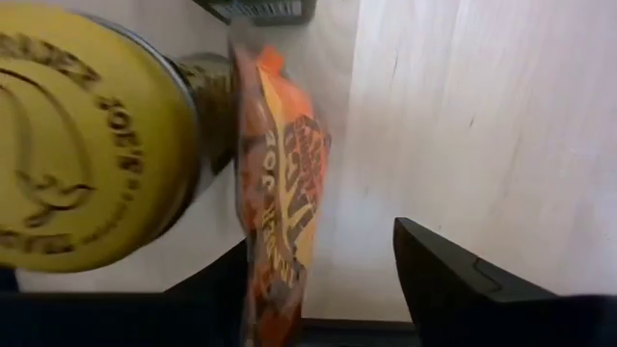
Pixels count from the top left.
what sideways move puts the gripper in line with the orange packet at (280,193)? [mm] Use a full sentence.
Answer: Measured left/right from the fingertips, the orange packet at (280,193) sits 17 millimetres to the left.
